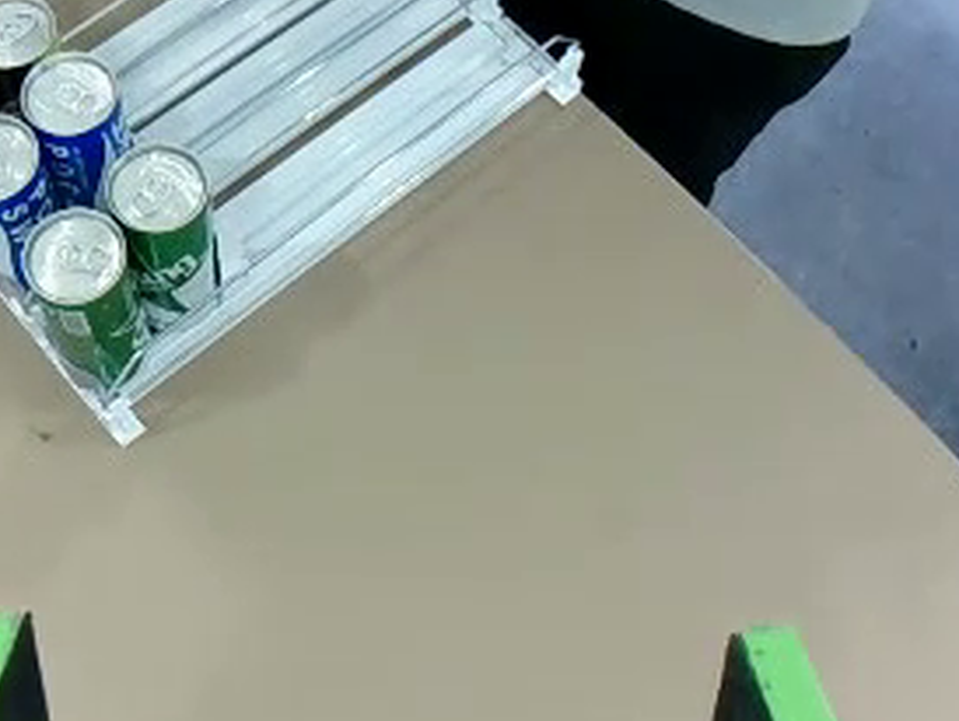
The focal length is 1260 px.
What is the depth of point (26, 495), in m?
0.701
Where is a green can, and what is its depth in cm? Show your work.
Location: (75, 253)
Edges: (43, 308), (135, 286)
Size in the image = √((135 − 43)² + (308 − 286)²) = 95 px
Physical size ≈ 4.8 cm
Distance from the camera = focal length × physical size / size in the image = 1260 × 4.8 / 95 = 63.7 cm
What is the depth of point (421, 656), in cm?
67.5
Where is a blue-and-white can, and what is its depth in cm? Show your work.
Location: (68, 96)
Edges: (56, 58), (100, 191)
Size in the image = √((100 − 56)² + (191 − 58)²) = 140 px
Physical size ≈ 7.7 cm
Distance from the camera = focal length × physical size / size in the image = 1260 × 7.7 / 140 = 69.3 cm
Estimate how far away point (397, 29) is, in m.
0.828
